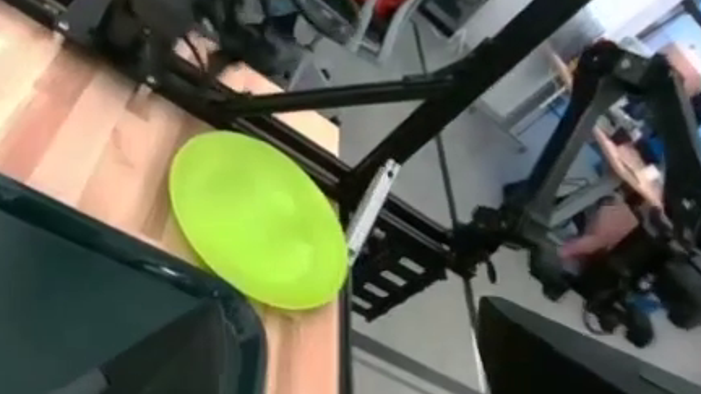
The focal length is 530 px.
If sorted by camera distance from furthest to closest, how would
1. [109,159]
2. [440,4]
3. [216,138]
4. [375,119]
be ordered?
[440,4] → [375,119] → [216,138] → [109,159]

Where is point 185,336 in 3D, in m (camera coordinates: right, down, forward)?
(-0.027, 0.022, 0.082)

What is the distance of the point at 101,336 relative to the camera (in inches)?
15.97

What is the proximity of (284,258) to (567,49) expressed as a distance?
4.098 m

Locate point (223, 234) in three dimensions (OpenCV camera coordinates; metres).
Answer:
(-0.142, 0.041, 0.572)

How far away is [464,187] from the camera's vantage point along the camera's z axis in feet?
11.541

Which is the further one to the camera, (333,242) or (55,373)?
(333,242)

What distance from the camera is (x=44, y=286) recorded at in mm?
397

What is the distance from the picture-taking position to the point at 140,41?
602 millimetres

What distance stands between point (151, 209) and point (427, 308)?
6.712 feet

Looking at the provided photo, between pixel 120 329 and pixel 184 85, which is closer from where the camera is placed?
pixel 120 329

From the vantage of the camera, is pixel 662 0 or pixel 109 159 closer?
pixel 109 159

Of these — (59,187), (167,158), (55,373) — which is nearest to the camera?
(55,373)

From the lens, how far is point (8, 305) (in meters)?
0.369

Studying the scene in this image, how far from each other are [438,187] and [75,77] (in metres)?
2.782

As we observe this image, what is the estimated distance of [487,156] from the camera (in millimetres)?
4193

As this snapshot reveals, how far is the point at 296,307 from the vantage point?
1.861 feet

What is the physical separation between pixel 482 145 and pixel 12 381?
4.152m

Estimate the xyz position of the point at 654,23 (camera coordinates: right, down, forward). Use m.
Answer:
(2.301, -1.314, 4.300)

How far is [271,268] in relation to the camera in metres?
0.594

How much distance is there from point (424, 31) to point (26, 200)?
16.529 feet

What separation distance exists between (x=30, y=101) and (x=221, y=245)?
0.782 feet

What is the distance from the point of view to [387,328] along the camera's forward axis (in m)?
2.137
